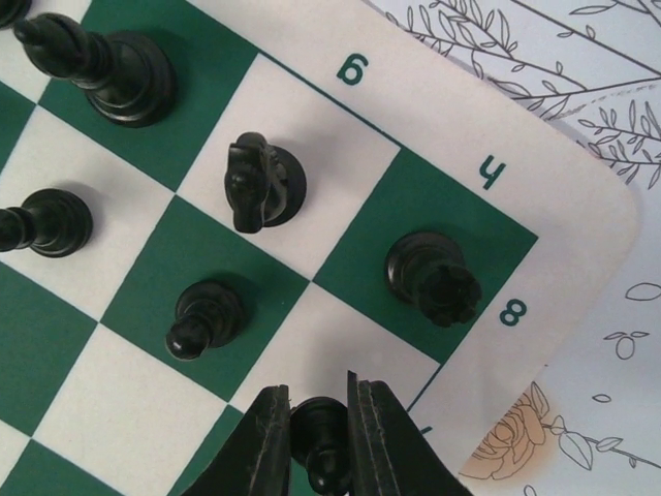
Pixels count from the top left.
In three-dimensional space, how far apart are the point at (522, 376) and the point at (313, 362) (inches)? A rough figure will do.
2 inches
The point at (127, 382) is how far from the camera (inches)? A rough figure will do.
4 inches
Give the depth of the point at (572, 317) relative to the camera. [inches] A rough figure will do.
4 inches
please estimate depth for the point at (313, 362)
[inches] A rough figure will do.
4 inches
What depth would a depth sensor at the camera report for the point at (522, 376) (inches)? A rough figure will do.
4 inches
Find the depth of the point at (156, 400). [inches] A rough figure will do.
4 inches
